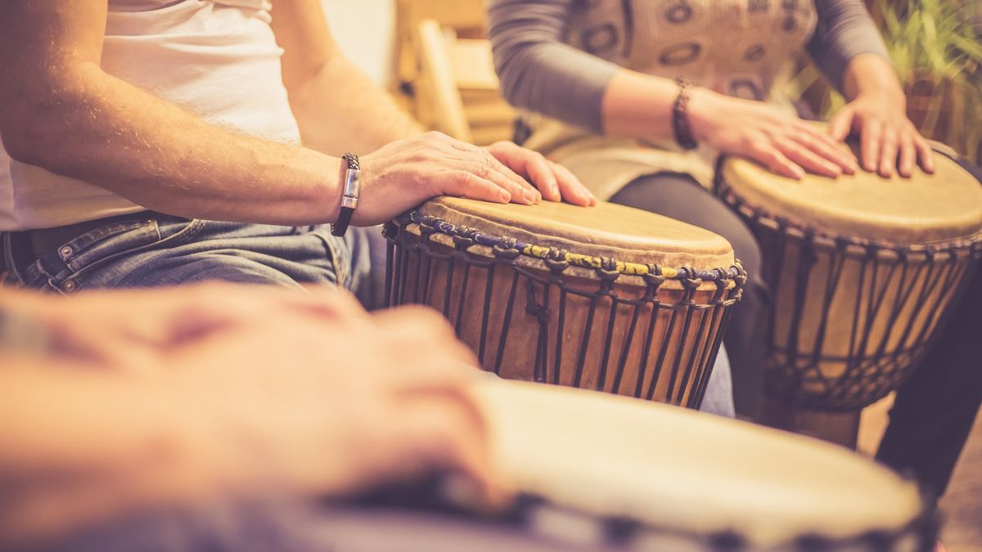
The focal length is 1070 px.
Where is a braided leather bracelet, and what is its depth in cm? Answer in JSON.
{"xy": [348, 195], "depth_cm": 87.2}
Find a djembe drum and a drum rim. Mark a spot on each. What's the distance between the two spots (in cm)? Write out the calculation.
Djembe drum: at (571, 292), depth ≈ 84.3 cm
Drum rim: at (568, 258), depth ≈ 83.3 cm
Gap across the image ≈ 2.7 cm
Depth gap = 84.3 - 83.3 = 1.0 cm
Distance = √(gap across the image² + depth gap²) = √(2.7² + 1.0²) = 2.9 cm
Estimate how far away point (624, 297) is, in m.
0.850
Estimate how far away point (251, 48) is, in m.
0.948
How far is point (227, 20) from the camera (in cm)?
94.2
